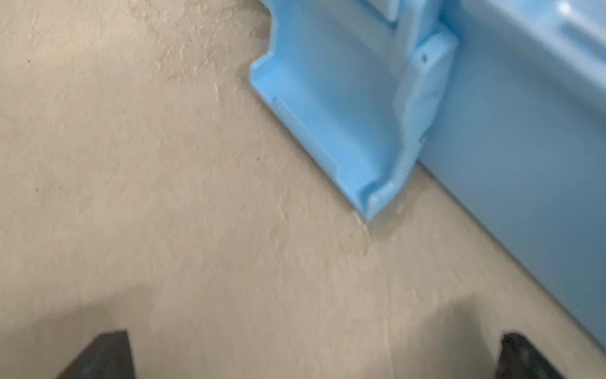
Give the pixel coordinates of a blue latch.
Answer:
[349,23]

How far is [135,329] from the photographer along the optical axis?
116 millimetres

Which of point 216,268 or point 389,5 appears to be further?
point 216,268

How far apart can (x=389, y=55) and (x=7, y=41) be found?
131 mm

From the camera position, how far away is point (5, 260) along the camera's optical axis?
0.409 ft

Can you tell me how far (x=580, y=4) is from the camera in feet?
0.181

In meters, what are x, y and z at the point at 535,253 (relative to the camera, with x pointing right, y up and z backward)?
(0.046, -0.011, -0.101)

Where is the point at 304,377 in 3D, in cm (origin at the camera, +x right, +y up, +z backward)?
(0.0, -3.5, -11.1)

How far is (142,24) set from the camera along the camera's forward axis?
151 mm

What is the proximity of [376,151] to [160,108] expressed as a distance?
0.064 metres

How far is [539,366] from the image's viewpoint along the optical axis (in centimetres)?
8.7

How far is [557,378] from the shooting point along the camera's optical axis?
8.4 centimetres

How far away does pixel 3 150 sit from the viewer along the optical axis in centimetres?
13.6

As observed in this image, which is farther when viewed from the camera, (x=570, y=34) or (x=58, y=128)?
(x=58, y=128)

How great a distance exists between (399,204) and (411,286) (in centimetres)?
1.8

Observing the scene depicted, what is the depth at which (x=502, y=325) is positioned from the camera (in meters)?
0.112

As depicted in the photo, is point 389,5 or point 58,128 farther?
point 58,128

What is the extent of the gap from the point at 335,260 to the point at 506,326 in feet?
0.127
